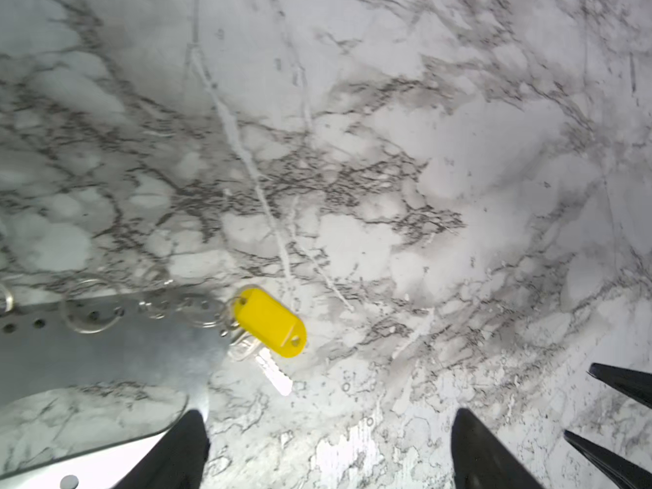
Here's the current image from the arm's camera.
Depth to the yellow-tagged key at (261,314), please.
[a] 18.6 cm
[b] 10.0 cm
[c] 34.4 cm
a
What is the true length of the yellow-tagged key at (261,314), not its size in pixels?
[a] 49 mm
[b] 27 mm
a
